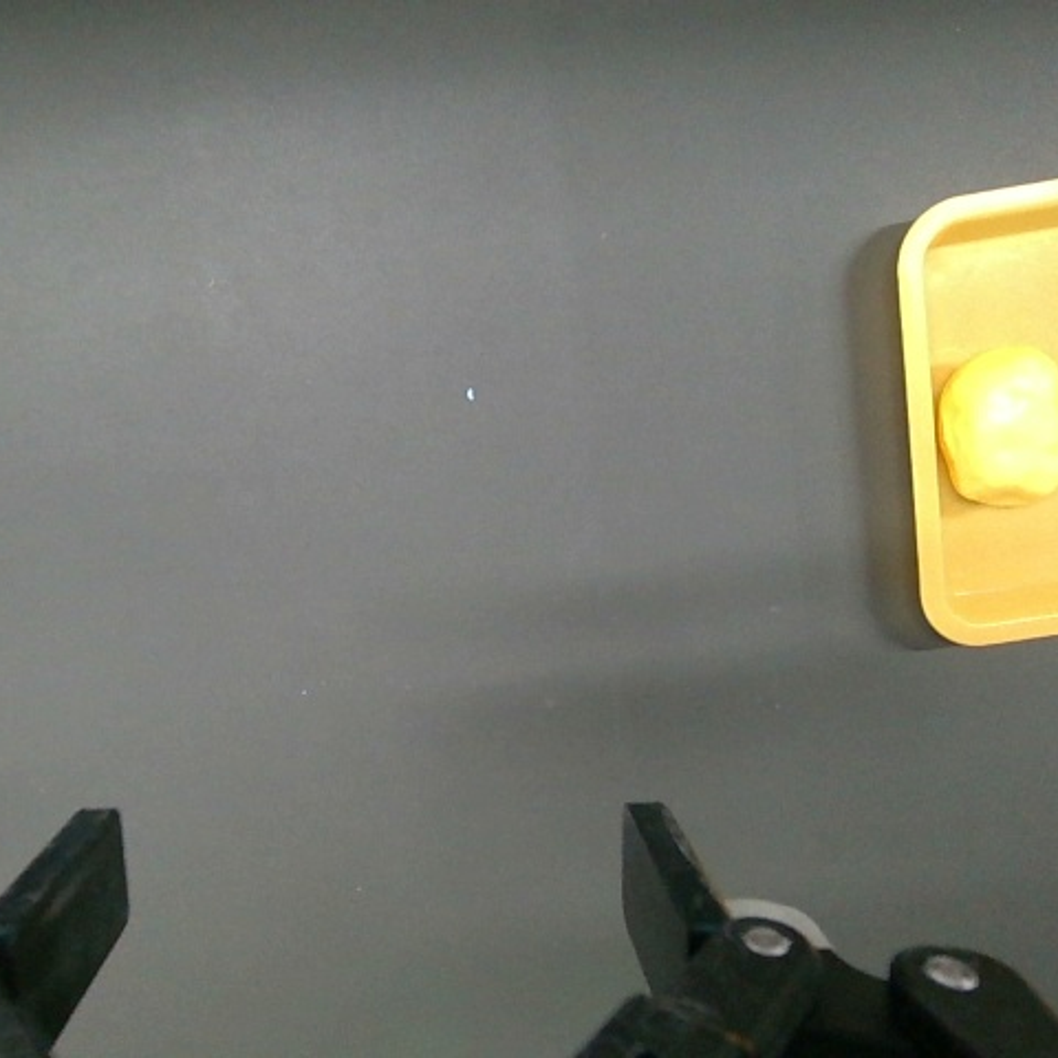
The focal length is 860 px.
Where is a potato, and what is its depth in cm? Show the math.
Position in the image: (1008, 426)
Edge pixels: (986, 351), (1020, 504)
Size in the image = sqrt((1020 - 986)^2 + (504 - 351)^2) = 157 px
True size ≈ 8.8 cm
Distance = focal length * true size / size in the image = 860 * 8.8 / 157 = 48.2 cm
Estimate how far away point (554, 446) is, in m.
0.526
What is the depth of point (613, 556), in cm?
53.6
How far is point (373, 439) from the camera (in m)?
0.528
